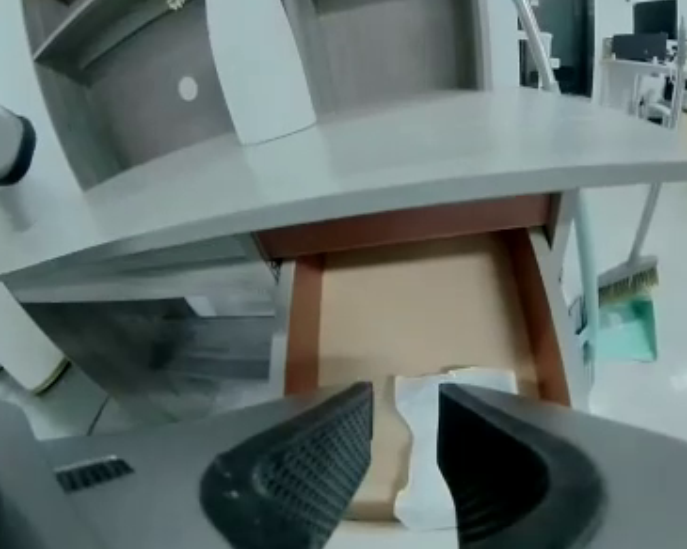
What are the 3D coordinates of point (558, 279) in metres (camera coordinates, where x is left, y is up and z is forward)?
(-0.136, -0.005, 0.150)

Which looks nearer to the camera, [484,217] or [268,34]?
[484,217]

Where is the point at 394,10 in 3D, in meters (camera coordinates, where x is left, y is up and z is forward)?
(-0.065, 0.439, 0.354)

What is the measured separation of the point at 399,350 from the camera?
0.733 ft

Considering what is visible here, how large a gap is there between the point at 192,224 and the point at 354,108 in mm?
316

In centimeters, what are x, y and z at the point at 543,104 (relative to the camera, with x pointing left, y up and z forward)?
(-18.1, 15.9, 19.4)

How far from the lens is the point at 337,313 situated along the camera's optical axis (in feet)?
0.83

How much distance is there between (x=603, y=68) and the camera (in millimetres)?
1857

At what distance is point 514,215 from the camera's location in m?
0.16

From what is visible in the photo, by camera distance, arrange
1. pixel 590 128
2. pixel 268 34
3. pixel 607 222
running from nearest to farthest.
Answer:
pixel 590 128 → pixel 268 34 → pixel 607 222

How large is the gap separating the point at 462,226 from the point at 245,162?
0.591ft

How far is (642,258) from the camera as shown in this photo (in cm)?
56.3

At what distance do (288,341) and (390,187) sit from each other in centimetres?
13.1

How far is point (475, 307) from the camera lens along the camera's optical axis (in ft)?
0.71

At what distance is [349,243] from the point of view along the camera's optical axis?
191 mm

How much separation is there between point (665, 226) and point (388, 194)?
5.676 ft

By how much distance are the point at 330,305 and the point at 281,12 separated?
0.30m

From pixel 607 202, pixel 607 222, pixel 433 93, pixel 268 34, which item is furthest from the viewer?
pixel 607 202

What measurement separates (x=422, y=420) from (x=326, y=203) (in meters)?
0.17

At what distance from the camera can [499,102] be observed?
8.85 inches

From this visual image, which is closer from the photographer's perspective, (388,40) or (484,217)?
(484,217)

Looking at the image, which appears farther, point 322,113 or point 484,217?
point 322,113

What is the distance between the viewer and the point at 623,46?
55.54 inches
